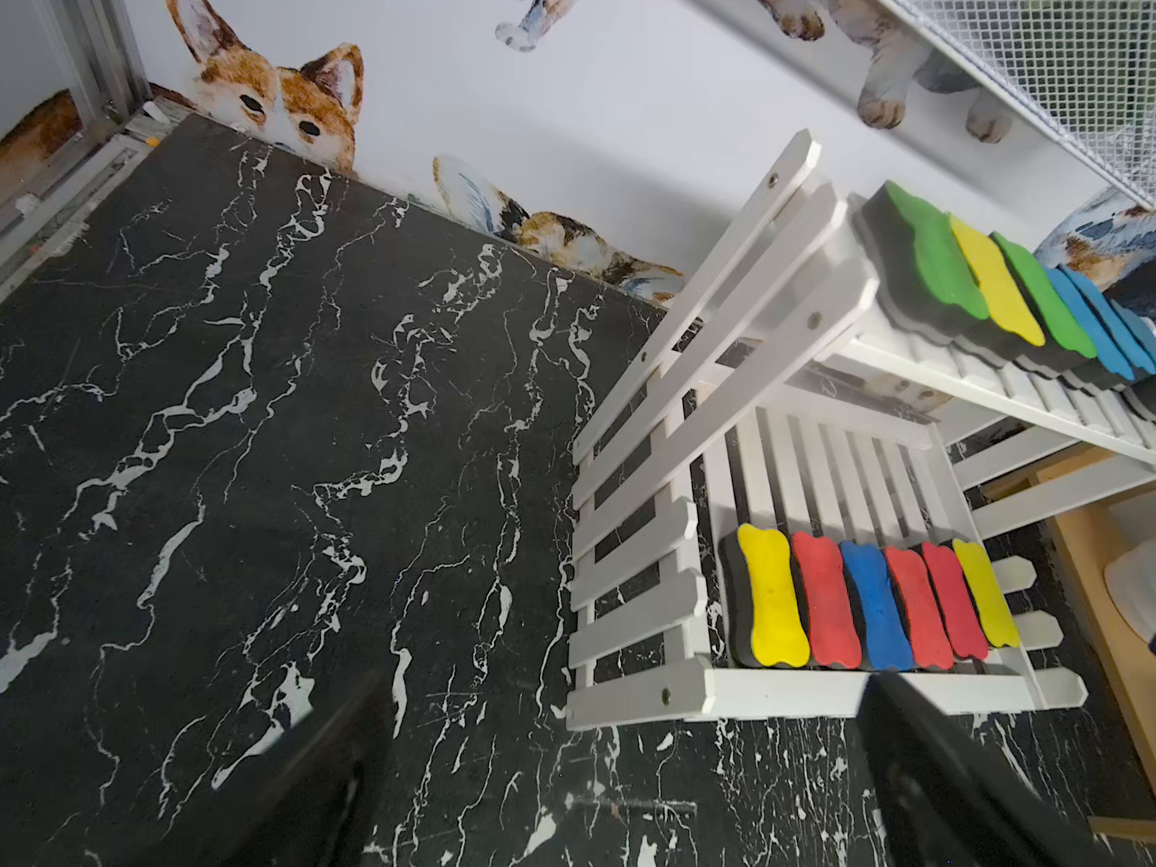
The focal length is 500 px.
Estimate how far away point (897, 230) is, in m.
0.194
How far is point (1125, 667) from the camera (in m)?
0.521
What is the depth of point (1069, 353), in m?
0.219
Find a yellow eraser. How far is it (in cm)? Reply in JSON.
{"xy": [1001, 294], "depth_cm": 20.9}
